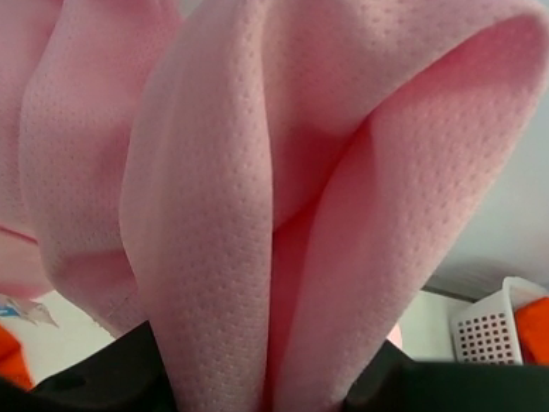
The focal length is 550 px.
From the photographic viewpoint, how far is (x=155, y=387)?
70 mm

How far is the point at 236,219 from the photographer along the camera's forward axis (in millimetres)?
72

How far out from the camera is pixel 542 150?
1.429 ft

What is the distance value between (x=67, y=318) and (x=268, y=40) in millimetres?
333

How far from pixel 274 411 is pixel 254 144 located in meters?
0.038

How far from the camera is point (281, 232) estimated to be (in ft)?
0.292

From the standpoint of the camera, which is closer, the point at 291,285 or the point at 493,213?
the point at 291,285

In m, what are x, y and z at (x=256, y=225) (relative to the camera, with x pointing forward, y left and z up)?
(0.073, 0.002, -0.003)

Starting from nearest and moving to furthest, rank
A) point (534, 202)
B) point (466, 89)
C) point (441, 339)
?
point (466, 89)
point (534, 202)
point (441, 339)

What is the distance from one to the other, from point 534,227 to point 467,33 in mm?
646

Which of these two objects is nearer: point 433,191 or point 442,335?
point 433,191

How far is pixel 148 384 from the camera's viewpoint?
2.78 inches

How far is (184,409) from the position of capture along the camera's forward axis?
0.233 feet

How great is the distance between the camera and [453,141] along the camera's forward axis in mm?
69

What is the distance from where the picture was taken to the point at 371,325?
0.072 m

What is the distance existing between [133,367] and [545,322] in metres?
0.884

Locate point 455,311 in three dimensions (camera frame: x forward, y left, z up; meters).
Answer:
(0.826, -0.273, -0.159)

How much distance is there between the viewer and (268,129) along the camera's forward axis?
7.8cm

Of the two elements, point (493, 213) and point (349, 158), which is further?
point (493, 213)

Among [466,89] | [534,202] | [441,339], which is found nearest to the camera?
[466,89]

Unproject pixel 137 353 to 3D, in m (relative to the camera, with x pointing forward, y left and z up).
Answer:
(0.087, 0.022, -0.023)

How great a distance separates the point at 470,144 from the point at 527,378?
0.041 m

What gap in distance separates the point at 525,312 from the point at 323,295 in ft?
2.862
